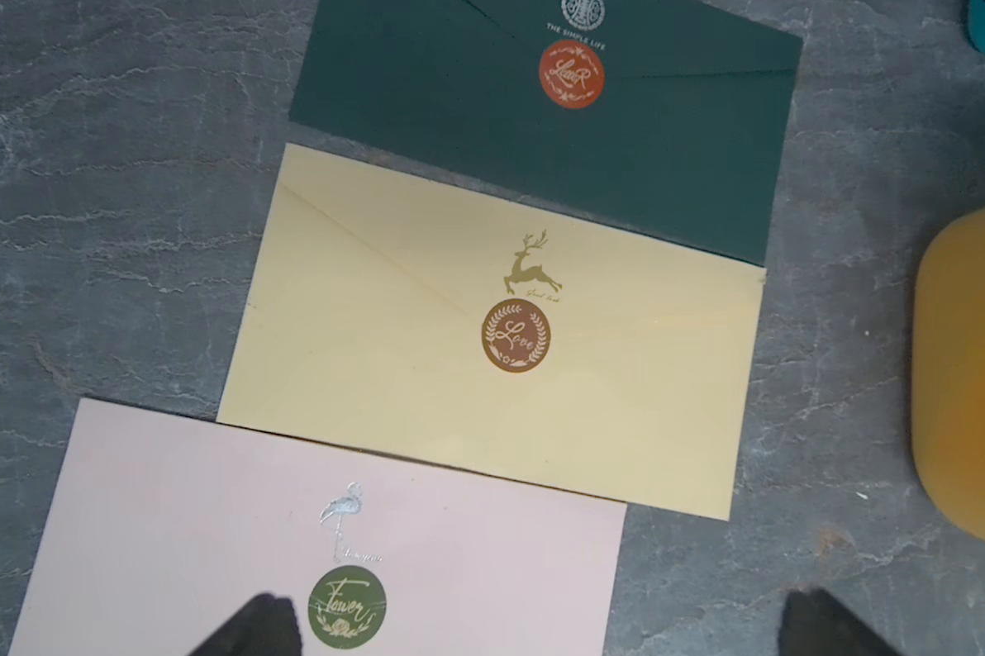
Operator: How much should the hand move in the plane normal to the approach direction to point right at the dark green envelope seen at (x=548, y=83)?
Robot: Right 0.005 metres; up 0.056 metres.
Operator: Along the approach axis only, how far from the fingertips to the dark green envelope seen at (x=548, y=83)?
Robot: 0.202 metres.
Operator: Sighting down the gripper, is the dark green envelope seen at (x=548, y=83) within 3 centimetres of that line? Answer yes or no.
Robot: No.
